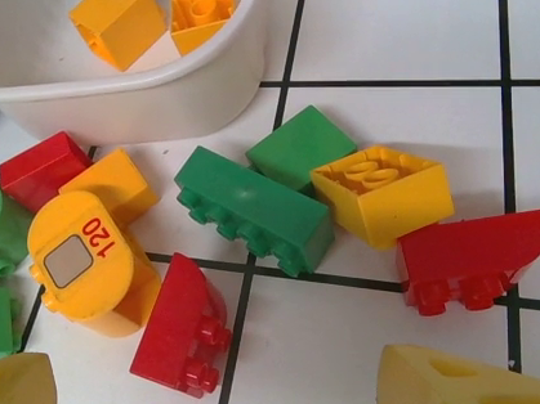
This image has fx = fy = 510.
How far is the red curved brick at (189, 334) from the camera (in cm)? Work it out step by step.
True span ≈ 4.0 cm
Edges: (169, 388), (209, 282)
Span in the image = √((209 - 169)² + (388 - 282)²) = 113 px
Depth = focal length · true span / span in the image = 510 · 4.0 / 113 = 18.1 cm
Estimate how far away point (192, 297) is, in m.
0.189
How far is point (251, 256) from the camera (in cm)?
22.2
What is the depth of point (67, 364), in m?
0.224
